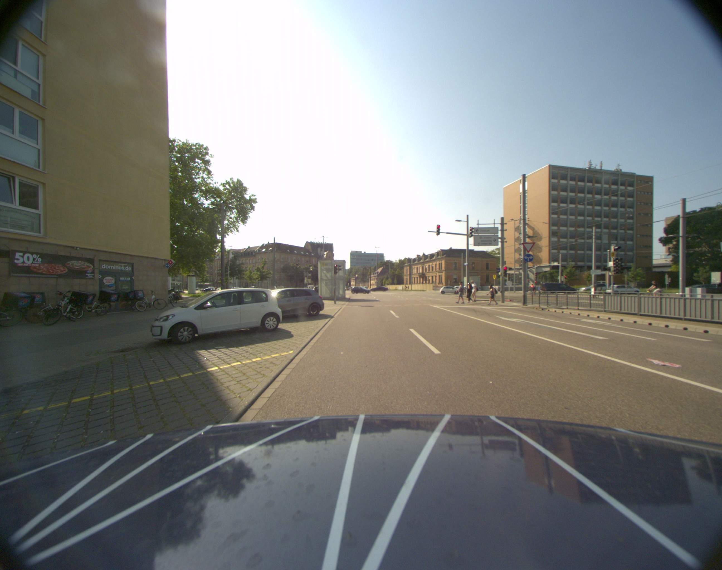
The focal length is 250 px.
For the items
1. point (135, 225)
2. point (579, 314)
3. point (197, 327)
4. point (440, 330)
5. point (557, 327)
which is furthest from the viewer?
point (135, 225)

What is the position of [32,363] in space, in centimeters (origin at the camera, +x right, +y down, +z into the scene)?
(-744, 171, 571)

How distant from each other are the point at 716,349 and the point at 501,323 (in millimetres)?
4953

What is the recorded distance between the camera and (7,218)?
31.5 ft

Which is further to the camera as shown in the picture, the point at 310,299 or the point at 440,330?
the point at 310,299

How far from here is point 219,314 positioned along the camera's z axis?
7.72 metres

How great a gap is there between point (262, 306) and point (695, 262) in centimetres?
9479

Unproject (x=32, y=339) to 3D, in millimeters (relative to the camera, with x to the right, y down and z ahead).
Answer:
(-10157, 1607, 7807)

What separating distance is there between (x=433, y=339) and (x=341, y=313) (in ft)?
26.0

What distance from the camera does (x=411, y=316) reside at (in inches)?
479

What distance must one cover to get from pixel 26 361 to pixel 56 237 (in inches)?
329

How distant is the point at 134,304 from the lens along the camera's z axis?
47.0 ft

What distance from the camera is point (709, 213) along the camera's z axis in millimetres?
59040

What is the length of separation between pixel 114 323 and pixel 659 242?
109394 mm

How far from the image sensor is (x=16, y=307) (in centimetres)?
888

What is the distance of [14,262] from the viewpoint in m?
9.63

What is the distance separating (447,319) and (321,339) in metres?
5.93

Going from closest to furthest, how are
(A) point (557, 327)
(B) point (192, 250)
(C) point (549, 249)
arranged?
(A) point (557, 327)
(B) point (192, 250)
(C) point (549, 249)

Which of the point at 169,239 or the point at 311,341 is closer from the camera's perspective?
the point at 311,341

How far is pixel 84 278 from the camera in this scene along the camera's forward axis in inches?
476

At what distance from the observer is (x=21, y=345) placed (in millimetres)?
7218

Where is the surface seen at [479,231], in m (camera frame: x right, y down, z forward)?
(9.48, -4.55, 20.45)

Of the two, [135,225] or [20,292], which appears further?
[135,225]
